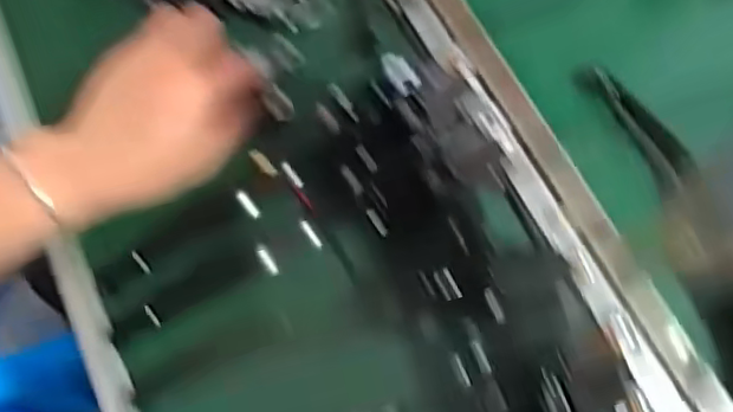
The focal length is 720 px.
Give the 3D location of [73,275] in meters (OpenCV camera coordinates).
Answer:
(-0.162, 0.038, 0.398)

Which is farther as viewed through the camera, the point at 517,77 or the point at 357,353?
the point at 517,77

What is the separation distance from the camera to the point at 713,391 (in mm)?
390

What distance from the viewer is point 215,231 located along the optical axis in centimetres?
42.4

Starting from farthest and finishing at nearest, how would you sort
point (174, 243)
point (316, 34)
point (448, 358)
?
1. point (316, 34)
2. point (174, 243)
3. point (448, 358)

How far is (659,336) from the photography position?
399mm

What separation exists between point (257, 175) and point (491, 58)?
16.5 cm

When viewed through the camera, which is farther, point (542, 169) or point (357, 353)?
point (542, 169)

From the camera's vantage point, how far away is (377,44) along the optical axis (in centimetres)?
47.9

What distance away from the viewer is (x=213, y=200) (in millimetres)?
429

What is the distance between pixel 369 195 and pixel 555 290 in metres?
0.12

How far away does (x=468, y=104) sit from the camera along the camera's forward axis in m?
0.46

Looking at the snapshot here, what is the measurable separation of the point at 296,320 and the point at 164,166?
0.12 meters

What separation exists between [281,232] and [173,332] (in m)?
0.08

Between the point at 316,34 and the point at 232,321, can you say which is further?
the point at 316,34

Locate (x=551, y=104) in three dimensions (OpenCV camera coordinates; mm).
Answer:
(116, -63, 450)

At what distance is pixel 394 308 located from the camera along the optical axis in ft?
1.31

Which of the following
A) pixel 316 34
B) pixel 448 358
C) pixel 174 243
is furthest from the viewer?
pixel 316 34

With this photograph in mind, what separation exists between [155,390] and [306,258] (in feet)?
0.36

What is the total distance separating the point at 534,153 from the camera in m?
0.44

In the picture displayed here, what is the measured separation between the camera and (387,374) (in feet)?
1.26

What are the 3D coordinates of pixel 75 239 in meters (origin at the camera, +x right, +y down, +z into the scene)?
(-0.163, 0.019, 0.401)

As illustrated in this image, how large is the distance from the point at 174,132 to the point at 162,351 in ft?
0.40
